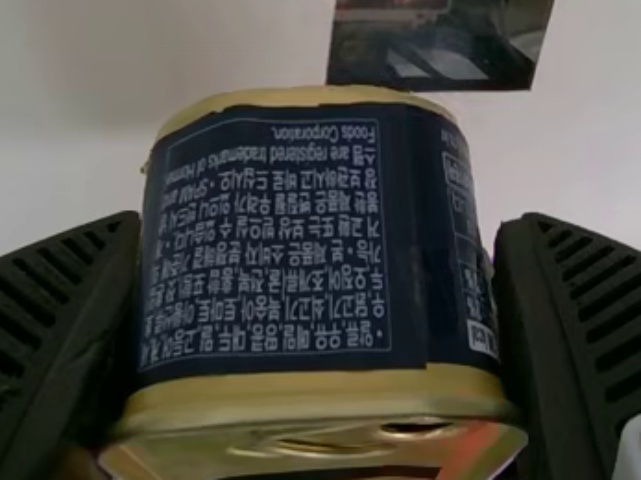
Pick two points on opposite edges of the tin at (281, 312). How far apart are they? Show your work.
Physical span: about 4.9 cm
Endpoints: (140, 321), (492, 299)
Span in the image = sqrt((492 - 140)^2 + (321 - 299)^2) = 353 px
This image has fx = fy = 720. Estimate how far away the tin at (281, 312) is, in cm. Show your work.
Distance from the camera = focal length * physical span / span in the image = 720 * 4.9 / 353 = 10.0 cm
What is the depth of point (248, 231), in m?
0.097
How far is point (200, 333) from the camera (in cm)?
9.1
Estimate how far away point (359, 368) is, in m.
0.089
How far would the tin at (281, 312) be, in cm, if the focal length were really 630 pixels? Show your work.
Distance from the camera = focal length * physical span / span in the image = 630 * 4.9 / 353 = 8.7 cm
